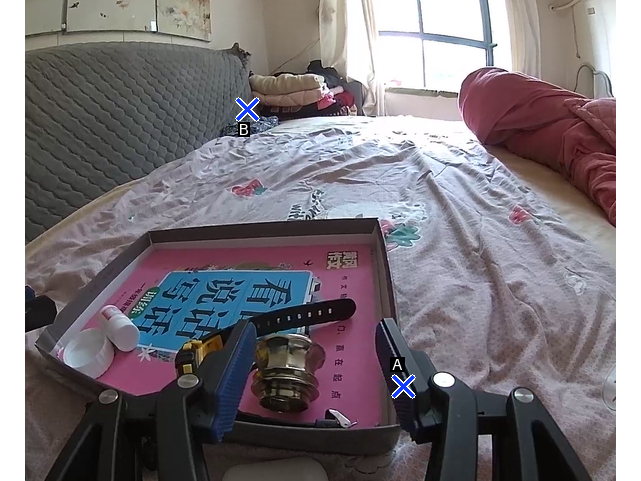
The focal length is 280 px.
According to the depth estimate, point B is 163 cm from the camera.
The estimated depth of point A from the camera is 8 cm.
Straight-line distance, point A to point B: 185 cm.
